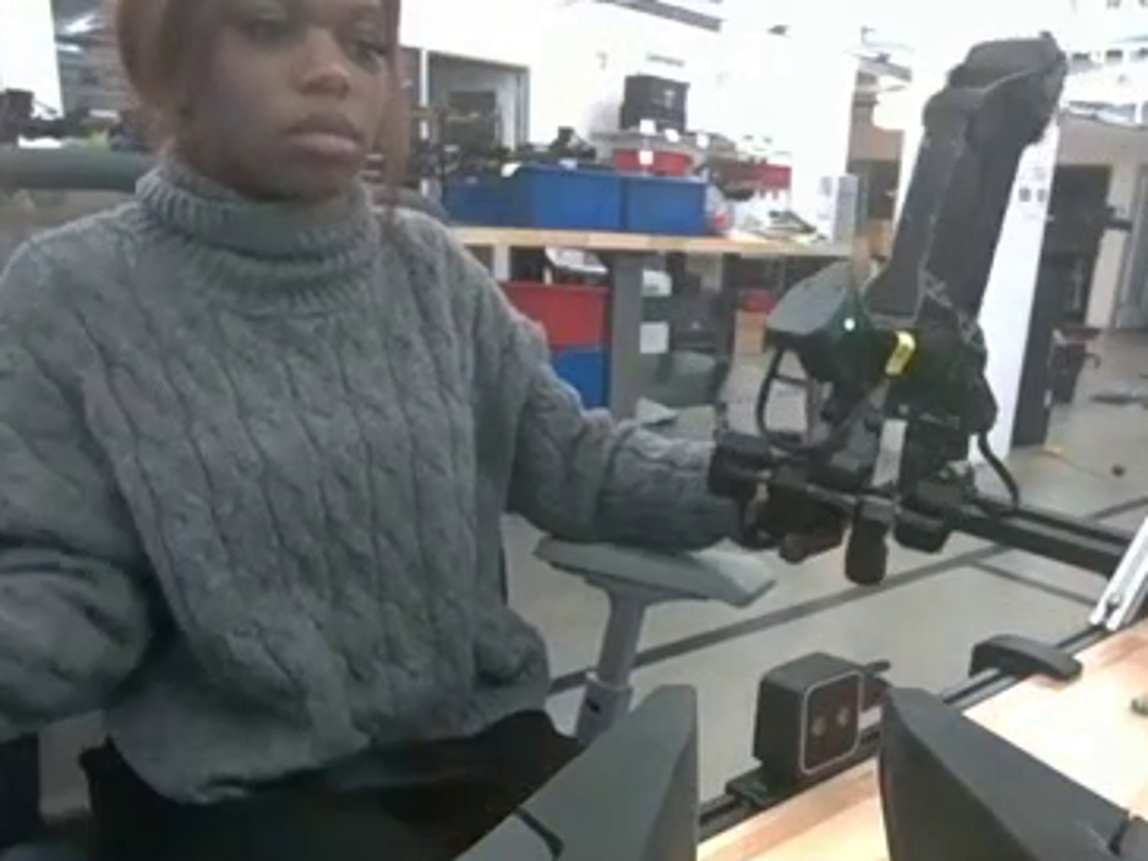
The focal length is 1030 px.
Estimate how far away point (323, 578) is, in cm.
61.2
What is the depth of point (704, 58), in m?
4.198
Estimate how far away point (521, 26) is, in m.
3.969
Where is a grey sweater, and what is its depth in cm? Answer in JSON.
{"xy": [272, 411], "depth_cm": 58.5}
